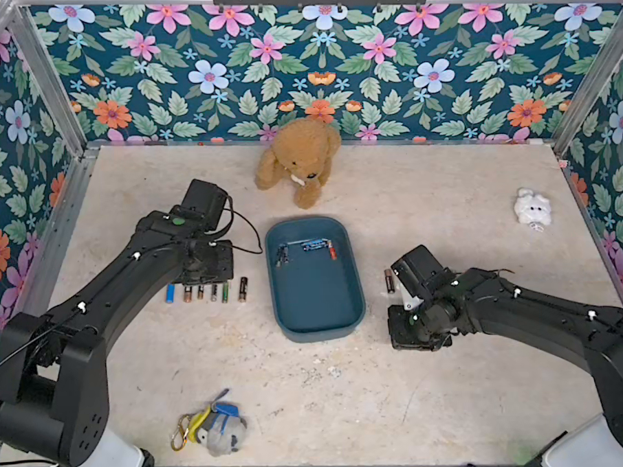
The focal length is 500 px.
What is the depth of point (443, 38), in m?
1.06
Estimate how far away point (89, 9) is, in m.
0.99
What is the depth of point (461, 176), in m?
1.17
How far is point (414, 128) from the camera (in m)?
1.24
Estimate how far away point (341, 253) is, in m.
1.01
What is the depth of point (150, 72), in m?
1.11
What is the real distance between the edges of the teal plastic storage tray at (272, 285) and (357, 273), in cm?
16.7
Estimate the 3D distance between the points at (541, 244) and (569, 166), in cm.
30.9
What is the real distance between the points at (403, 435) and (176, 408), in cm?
37.9
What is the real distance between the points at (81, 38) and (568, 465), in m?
1.10
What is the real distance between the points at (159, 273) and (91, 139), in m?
0.80
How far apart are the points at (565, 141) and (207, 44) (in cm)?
88.5
